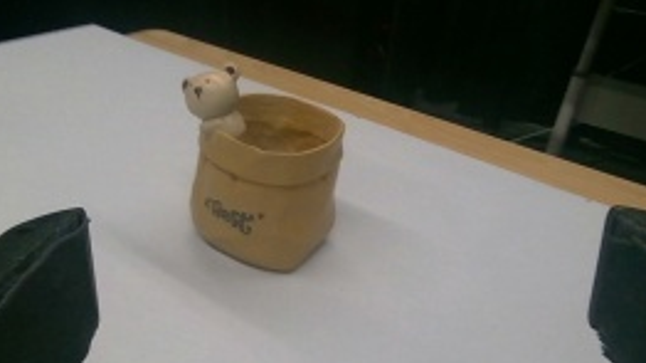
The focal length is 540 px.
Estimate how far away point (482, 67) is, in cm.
210.7
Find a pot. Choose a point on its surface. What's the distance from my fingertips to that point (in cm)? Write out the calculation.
Where the fingertips would meet: at (334, 233), depth ≈ 11.2 cm
Pot: at (267, 193), depth ≈ 27.2 cm
Ahead = object depth - fingertip depth = 27.2 - 11.2 = 16.0 cm
Right of the fingertips ≈ -2.1 cm
Down from the fingertips ≈ -0.8 cm
Distance = √(ahead² + right² + down²) = √(16.0² + (-2.1)² + (-0.8)²) = 16.2 cm
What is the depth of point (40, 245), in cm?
7.6
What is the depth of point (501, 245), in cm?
33.9
